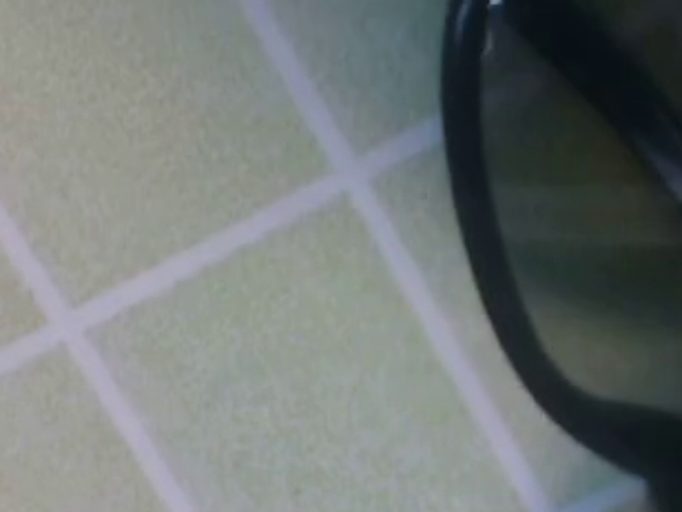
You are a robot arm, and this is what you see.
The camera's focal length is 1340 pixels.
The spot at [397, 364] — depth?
15.6 centimeters
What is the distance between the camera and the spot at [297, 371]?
15.9 centimeters
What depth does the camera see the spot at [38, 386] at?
16.5 centimeters
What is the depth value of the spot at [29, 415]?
16.6 centimeters
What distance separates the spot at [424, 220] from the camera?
15.1 centimeters
